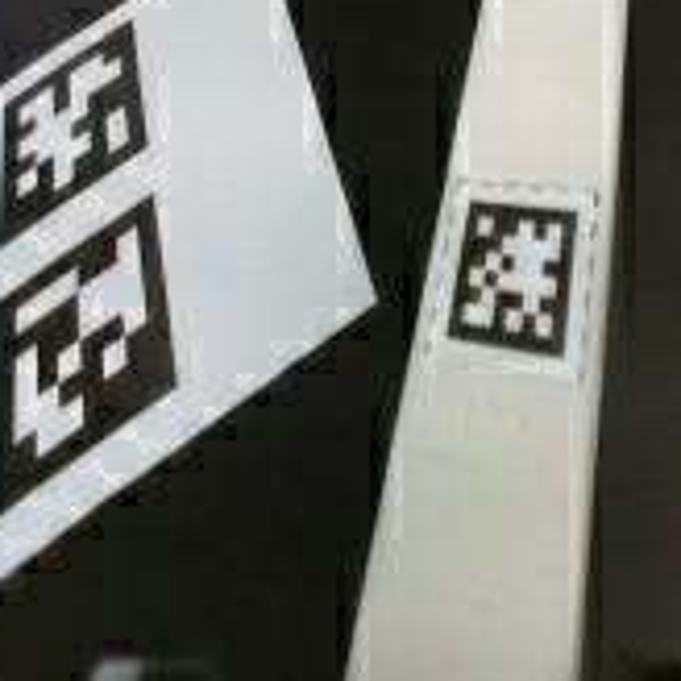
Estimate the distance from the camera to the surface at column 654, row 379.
about 130 mm
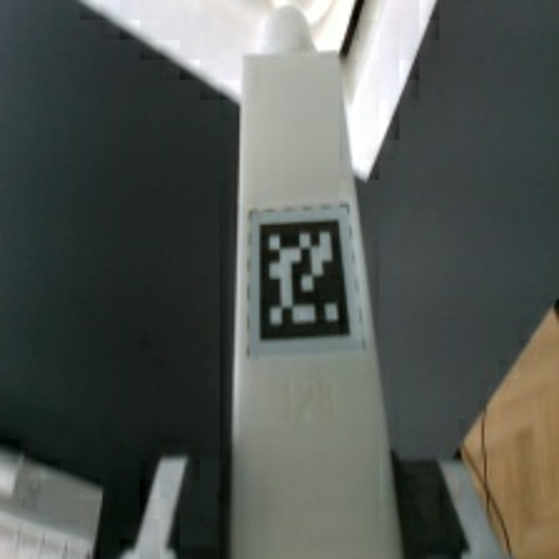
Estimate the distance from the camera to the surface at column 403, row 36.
about 178 mm
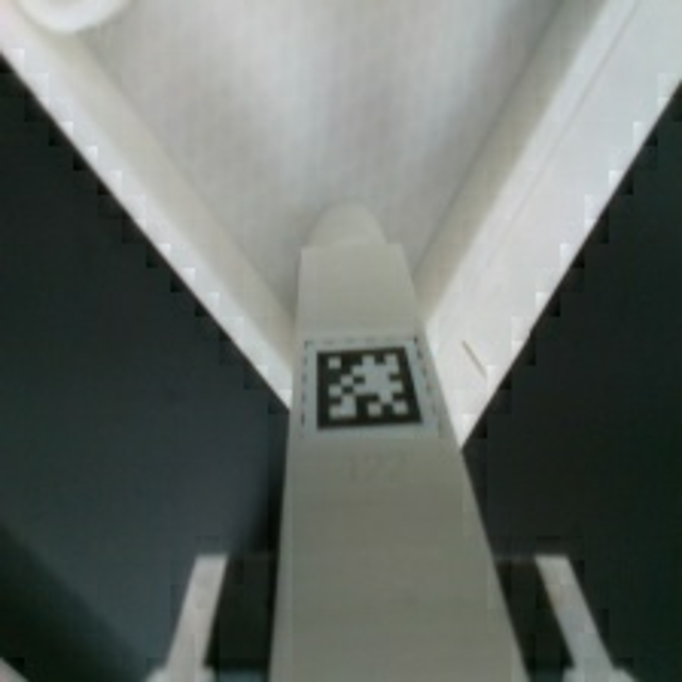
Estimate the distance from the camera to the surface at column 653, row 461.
about 208 mm
